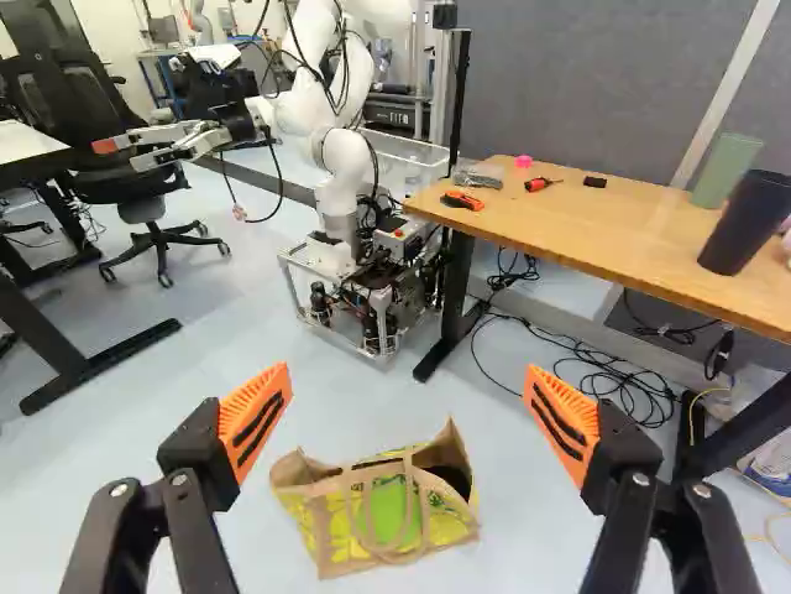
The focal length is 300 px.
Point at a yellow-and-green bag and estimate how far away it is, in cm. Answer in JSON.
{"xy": [393, 511], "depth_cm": 75.2}
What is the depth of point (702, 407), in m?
1.08
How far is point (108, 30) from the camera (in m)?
4.02
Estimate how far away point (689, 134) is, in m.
0.84
